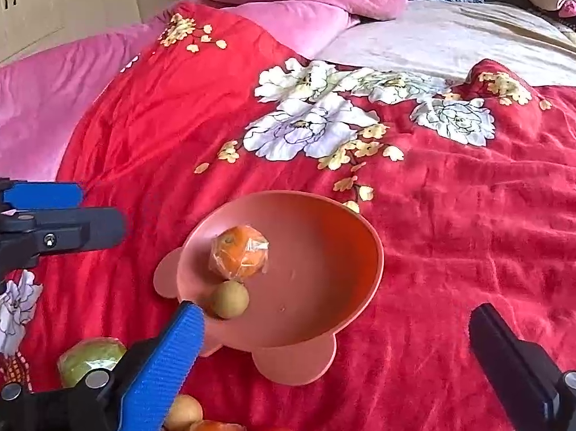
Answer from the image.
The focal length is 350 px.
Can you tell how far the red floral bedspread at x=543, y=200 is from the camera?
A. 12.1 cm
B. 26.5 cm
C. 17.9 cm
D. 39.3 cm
B
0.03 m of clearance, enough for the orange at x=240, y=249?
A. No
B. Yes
A
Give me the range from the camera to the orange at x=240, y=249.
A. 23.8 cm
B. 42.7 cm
A
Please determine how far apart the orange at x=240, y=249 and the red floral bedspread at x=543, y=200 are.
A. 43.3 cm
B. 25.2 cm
B
